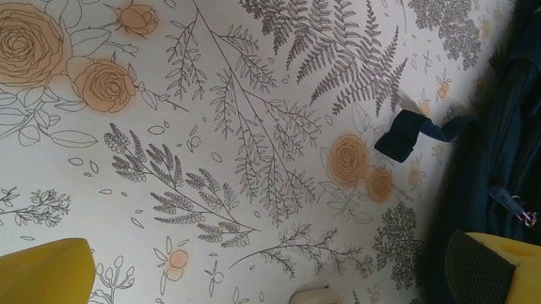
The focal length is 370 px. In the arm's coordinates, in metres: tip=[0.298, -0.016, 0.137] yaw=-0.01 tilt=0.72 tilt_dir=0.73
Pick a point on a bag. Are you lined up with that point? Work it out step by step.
Bag: pixel (501, 193)
Spot straight below the gripper: (146, 185)
Gap right in the picture ≈ 0.266 m
Gap up in the picture ≈ -0.027 m
Picture right, in the arm's axes = (cos(yaw), sin(yaw)) = (cos(-0.01), sin(-0.01)) = (1.000, -0.010)
Picture up, in the arm's axes = (-sin(yaw), cos(yaw)) = (0.010, 1.000)
Move = gap right × picture right + gap up × picture up = 0.266 × (1.000, -0.010) + (-0.027) × (0.010, 1.000) = (0.266, -0.030) m
New position = tip + move = (0.298, -0.016) + (0.266, -0.030) = (0.564, -0.046) m
Distance to move = √(0.266² + (-0.030)²) = 0.268 m
Lined up (within 0.02 m)? 0.268 ≥ 0.02, so no
